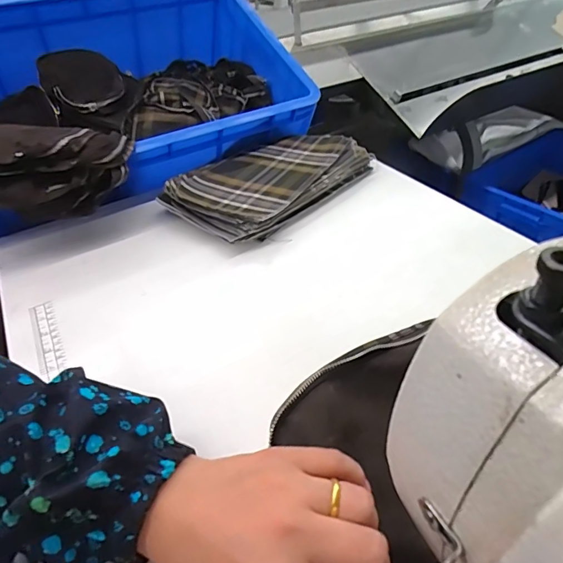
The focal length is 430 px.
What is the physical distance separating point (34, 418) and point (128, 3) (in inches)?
29.71

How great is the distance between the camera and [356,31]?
3.700 ft

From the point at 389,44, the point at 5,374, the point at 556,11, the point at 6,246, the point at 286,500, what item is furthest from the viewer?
the point at 556,11

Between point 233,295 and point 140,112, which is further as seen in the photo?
point 140,112

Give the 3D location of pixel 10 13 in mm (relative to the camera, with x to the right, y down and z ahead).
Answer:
(-421, -416, 664)

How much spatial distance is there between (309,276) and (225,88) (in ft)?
1.573

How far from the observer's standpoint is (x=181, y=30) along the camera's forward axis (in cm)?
86.2

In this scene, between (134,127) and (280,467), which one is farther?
(134,127)

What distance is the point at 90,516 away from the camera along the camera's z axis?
0.230 metres

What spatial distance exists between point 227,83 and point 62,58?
29.0 cm

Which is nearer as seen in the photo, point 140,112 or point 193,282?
point 193,282

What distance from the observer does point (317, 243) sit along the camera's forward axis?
55.4cm

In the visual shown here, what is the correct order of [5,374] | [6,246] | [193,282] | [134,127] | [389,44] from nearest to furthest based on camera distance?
[5,374]
[193,282]
[6,246]
[134,127]
[389,44]

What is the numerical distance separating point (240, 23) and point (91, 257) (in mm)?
645

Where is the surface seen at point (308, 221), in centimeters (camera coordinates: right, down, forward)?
(3.5, -7.8, 55.9)

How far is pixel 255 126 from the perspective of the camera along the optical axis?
2.206ft

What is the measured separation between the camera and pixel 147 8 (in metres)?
0.777

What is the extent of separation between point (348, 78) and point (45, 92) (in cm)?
67.7

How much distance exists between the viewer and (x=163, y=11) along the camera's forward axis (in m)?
0.800

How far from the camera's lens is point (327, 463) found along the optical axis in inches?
9.73

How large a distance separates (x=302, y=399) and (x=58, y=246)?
1.320 ft

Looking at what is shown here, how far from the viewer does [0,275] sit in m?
0.499

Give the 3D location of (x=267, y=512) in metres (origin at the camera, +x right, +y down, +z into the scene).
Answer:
(-0.007, 0.117, 0.216)
